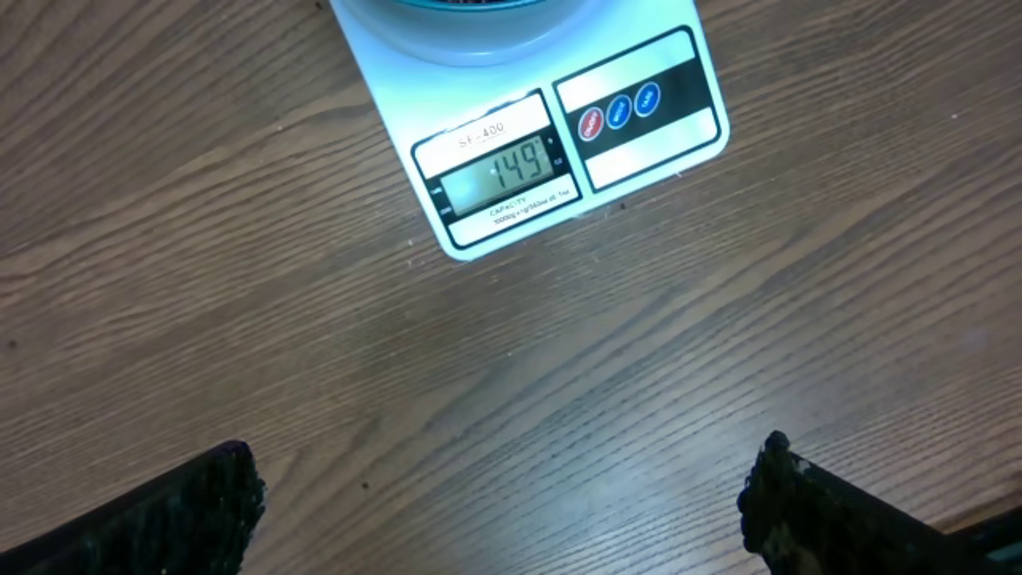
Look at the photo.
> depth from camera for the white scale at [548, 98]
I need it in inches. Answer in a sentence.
The white scale at [548, 98] has a depth from the camera of 9.6 inches.
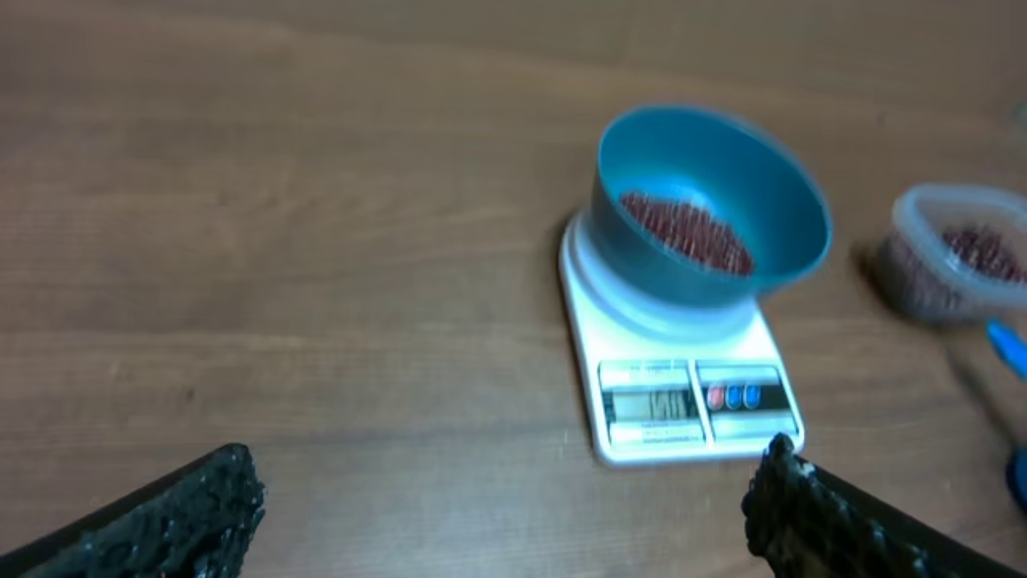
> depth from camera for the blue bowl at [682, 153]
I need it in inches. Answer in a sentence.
The blue bowl at [682, 153] has a depth from the camera of 16.8 inches.
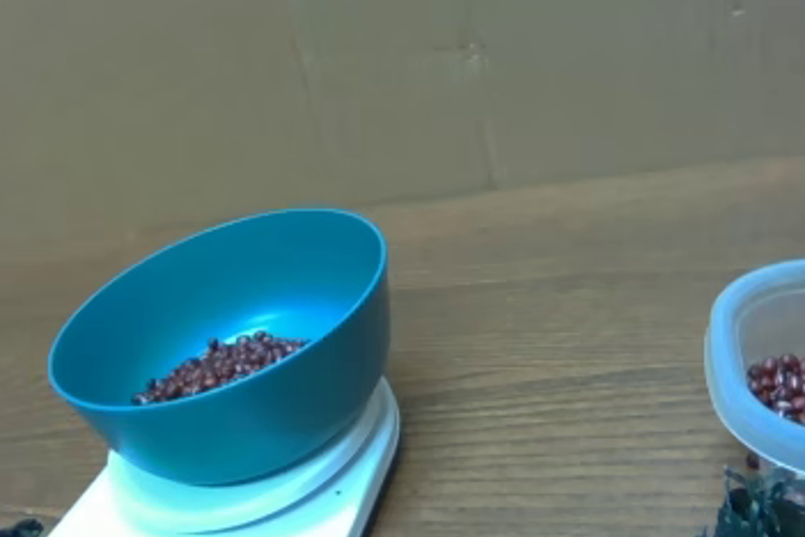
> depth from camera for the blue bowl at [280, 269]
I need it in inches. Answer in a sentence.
The blue bowl at [280, 269] has a depth from the camera of 17.0 inches.
